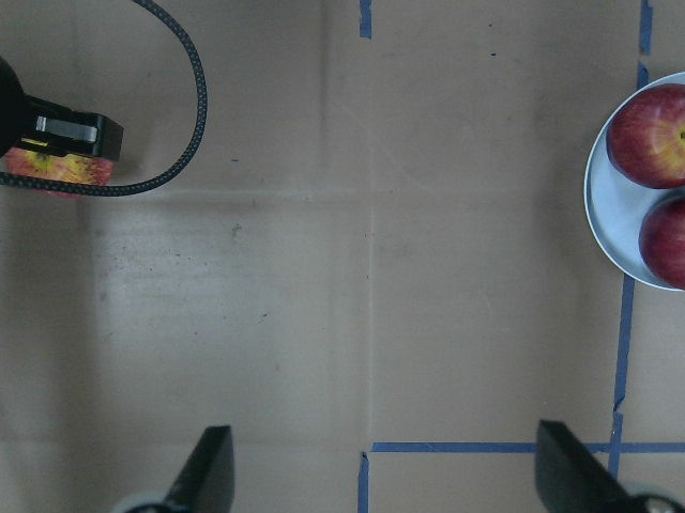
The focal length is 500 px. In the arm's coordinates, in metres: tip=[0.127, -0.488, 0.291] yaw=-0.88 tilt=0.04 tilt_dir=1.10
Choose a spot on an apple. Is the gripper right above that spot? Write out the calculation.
Apple: pixel (645, 136)
Going straight down, the gripper lands at: (365, 298)
Gap right in the picture ~ 0.203 m
Gap up in the picture ~ 0.128 m
Picture right, in the arm's axes = (cos(yaw), sin(yaw)) = (cos(-0.88), sin(-0.88)) = (0.637, -0.771)
Picture up, in the arm's axes = (-sin(yaw), cos(yaw)) = (0.771, 0.637)
Move = gap right * picture right + gap up * picture up = 0.203 * (0.637, -0.771) + 0.128 * (0.771, 0.637) = (0.228, -0.075) m
New position = tip + move = (0.127, -0.488) + (0.228, -0.075) = (0.355, -0.563) m
Length of the move = sqrt(0.228**2 + (-0.075)**2) = 0.240 m
Lined up (within 0.02 m)? 0.240 >= 0.02, so no
